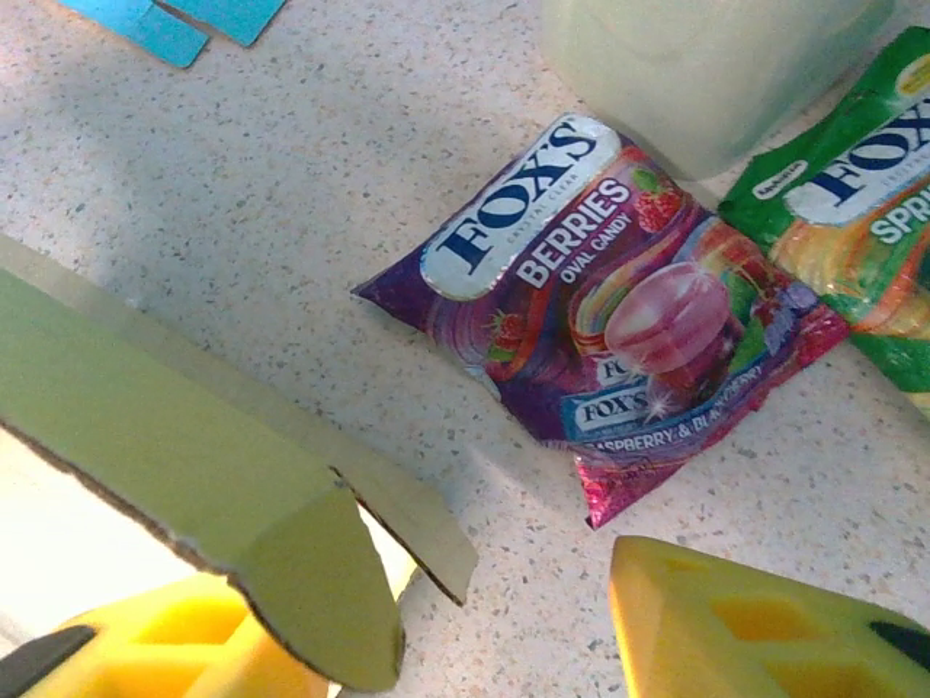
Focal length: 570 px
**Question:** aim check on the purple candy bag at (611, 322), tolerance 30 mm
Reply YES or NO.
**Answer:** NO

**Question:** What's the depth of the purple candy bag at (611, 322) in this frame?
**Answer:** 205 mm

